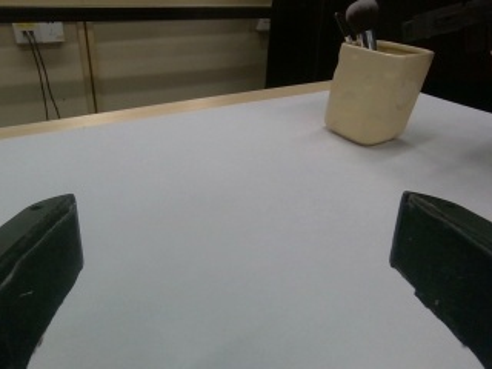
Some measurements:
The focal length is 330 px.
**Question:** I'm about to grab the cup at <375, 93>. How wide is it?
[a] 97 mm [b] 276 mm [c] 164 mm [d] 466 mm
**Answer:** [a] 97 mm

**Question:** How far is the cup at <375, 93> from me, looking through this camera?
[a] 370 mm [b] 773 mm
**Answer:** [a] 370 mm

